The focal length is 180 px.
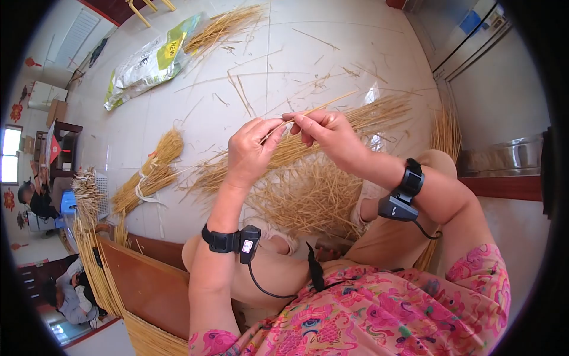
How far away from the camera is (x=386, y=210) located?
23.7cm

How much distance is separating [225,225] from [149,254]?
90.8 centimetres

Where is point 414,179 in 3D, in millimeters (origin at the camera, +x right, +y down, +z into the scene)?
(201, 9, 213)

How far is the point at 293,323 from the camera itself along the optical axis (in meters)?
0.209

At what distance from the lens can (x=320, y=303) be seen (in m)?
0.243

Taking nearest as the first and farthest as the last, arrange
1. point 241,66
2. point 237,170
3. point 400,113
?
point 237,170 → point 400,113 → point 241,66

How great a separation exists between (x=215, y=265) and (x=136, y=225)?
3.333 feet

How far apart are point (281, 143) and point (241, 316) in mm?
868

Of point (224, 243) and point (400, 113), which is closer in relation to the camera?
point (224, 243)

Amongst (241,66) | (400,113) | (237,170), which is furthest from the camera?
(241,66)

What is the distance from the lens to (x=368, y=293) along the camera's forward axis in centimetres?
21.6

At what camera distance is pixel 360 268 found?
1.158 feet

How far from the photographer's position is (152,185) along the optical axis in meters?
0.768

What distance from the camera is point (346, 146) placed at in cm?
24.3

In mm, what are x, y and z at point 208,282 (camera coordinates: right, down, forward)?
(-121, 190, 258)

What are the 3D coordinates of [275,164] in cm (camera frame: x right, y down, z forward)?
(-1.1, -3.5, 71.9)

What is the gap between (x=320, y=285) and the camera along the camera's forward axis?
0.338 m

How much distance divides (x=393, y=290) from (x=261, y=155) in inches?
11.82

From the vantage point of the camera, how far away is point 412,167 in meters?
0.218

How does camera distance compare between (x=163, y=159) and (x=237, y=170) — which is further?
(x=163, y=159)

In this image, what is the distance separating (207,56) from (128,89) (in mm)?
664

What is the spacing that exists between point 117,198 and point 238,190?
119.7 cm

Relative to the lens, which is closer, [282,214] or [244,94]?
[282,214]
